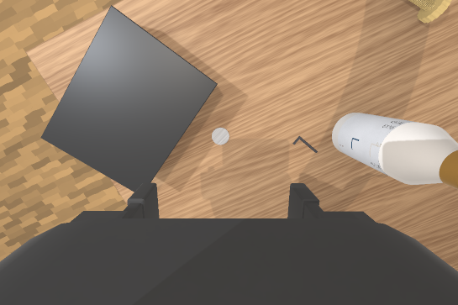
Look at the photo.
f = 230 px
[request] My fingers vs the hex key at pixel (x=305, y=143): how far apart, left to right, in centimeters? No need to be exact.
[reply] right 11 cm
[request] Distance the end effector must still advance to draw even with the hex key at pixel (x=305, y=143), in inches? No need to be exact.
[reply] 8 in
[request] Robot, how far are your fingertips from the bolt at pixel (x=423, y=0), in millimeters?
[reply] 321 mm
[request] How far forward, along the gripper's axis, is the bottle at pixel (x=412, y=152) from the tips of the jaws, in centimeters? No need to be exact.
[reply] 9 cm
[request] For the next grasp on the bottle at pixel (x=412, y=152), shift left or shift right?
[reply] right
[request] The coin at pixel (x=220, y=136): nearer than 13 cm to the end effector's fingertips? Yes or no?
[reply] no
